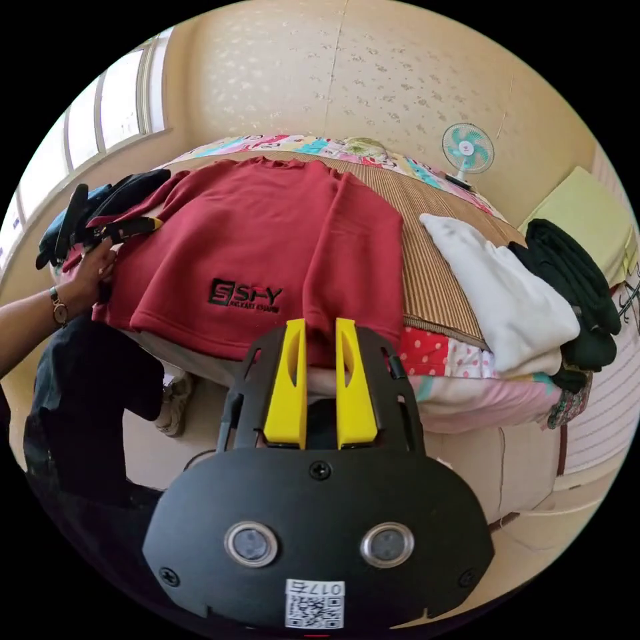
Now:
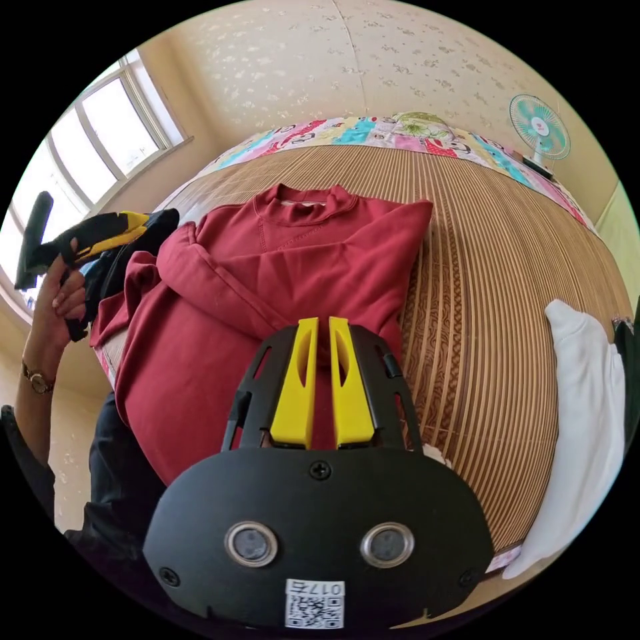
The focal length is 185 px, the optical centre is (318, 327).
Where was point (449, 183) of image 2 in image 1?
[368, 177]
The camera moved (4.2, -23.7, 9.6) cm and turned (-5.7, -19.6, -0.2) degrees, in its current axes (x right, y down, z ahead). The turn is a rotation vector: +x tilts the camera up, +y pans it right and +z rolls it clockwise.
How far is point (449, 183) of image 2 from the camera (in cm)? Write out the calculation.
Match in image 1: (368, 177)
Lens distortion: too large to triangulate
Estimated depth ≈ 25.1 cm
